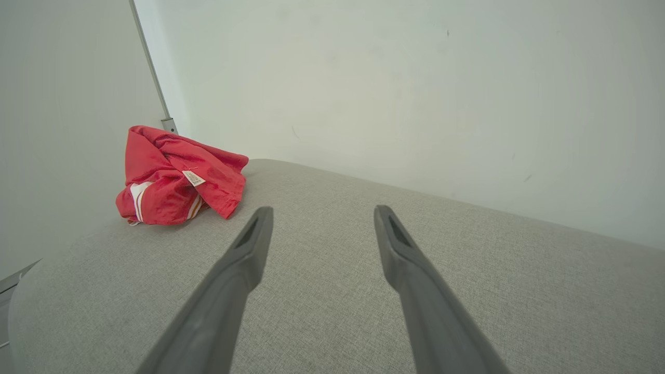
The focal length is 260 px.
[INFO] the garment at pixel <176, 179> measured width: 13.1 centimetres
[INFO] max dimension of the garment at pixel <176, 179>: 18.5 centimetres
